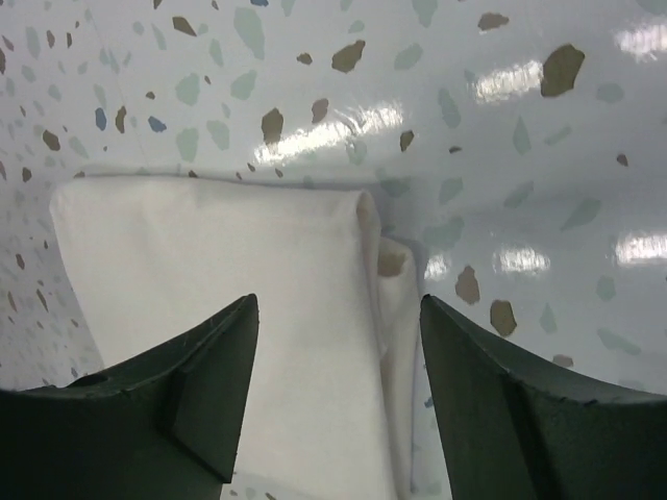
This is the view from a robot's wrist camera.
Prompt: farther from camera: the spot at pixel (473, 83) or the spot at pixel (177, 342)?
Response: spot at pixel (473, 83)

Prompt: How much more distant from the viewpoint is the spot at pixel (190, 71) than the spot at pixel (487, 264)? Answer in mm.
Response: 40

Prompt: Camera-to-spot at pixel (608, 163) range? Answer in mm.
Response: 160

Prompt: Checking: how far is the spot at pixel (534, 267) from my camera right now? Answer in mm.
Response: 187

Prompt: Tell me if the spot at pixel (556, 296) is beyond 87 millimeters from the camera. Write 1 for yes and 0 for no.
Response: 1

